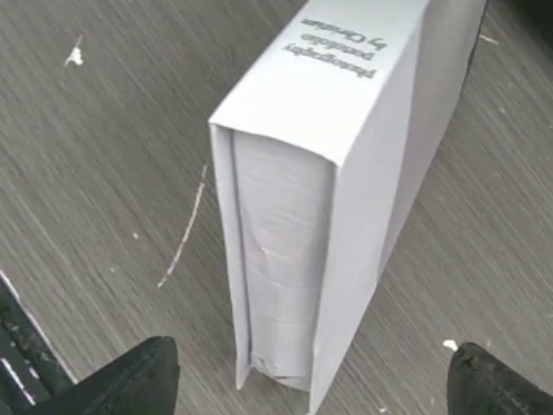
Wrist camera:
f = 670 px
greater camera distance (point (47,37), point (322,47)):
point (47,37)
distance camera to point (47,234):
360 mm
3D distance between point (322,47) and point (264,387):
214 mm
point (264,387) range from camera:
359 mm
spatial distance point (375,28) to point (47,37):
254 mm
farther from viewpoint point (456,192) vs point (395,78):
point (456,192)
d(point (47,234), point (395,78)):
225 mm
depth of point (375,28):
210 mm
